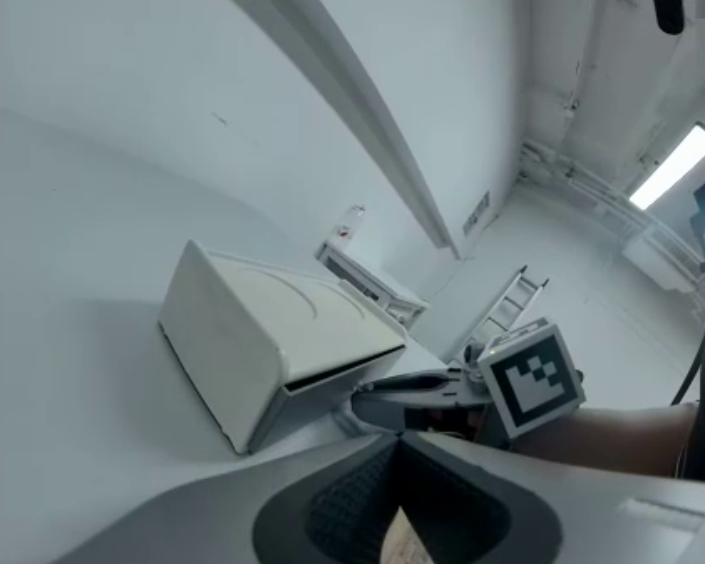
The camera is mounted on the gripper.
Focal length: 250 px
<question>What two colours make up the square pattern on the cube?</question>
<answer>Black and white</answer>
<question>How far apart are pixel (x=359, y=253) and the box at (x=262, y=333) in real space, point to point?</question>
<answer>around 1.81 m</answer>
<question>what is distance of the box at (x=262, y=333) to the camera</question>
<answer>around 0.14 m</answer>
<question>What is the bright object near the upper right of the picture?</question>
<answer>It is a lit ceiling light.</answer>
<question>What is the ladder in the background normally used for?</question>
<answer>Climbing to reach high places</answer>
